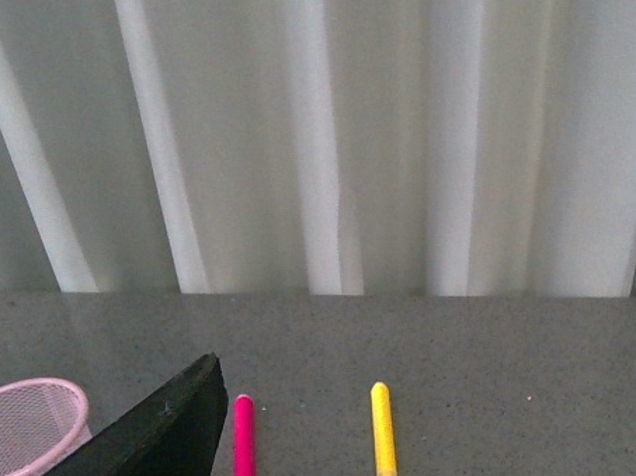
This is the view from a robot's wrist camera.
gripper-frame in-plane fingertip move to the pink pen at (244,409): left: 14.4 cm, down: 29.6 cm
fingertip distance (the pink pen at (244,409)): 42.8 cm
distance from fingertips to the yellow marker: 37.4 cm
